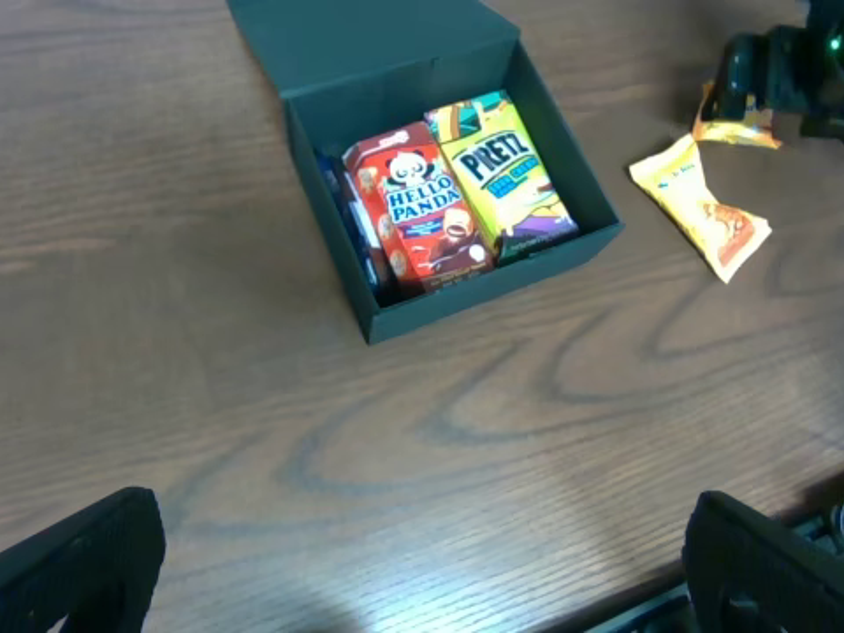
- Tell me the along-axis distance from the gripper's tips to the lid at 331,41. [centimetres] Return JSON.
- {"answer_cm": 43.3}
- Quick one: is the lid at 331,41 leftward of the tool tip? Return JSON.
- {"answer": true}
